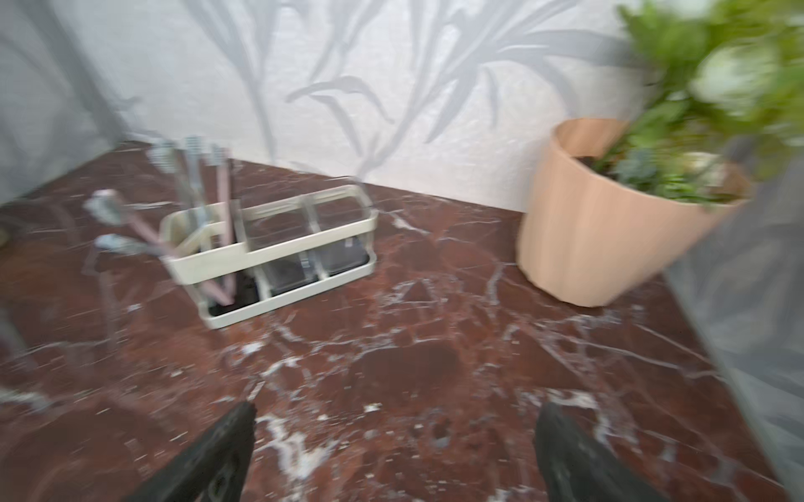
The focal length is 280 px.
the flower pot at pixel [601, 234] camera distance - 0.310 metres.
the flower pot at pixel [601, 234] L-R distance from jaws - Right by 0.227 metres.
